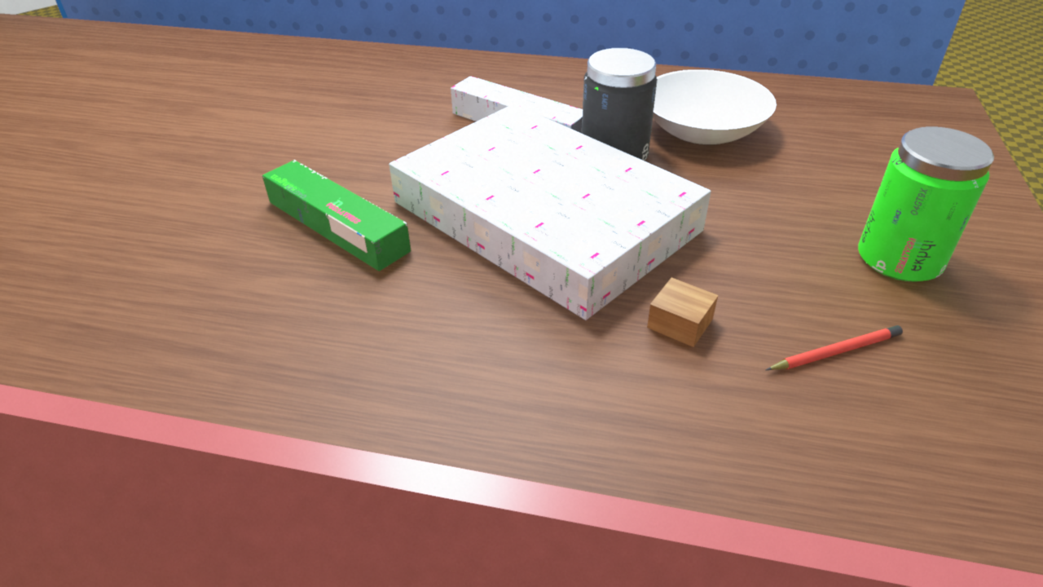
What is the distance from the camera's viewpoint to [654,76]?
0.81 m

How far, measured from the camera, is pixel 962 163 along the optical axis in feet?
2.02

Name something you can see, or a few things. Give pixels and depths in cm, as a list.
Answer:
- jar (925, 202): 63.6 cm
- box (551, 205): 71.2 cm

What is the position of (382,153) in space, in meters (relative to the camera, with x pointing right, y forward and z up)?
(-0.174, 0.894, 0.175)

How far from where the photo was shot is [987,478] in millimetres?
527

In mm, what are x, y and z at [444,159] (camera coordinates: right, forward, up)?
(-84, 783, 147)

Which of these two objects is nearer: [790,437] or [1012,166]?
[790,437]

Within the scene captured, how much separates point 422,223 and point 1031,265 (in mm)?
623

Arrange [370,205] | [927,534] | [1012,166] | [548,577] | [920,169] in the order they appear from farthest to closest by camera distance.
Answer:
[1012,166] → [370,205] → [920,169] → [927,534] → [548,577]

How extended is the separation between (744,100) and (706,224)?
26.3 cm

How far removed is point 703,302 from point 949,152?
0.25 meters

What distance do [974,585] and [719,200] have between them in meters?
0.52

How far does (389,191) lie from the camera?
0.83 metres

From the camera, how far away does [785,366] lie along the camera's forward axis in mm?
606

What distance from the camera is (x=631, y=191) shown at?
2.397 ft

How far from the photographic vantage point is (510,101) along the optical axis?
3.000ft

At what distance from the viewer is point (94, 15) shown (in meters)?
1.47

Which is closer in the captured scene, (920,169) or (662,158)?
(920,169)
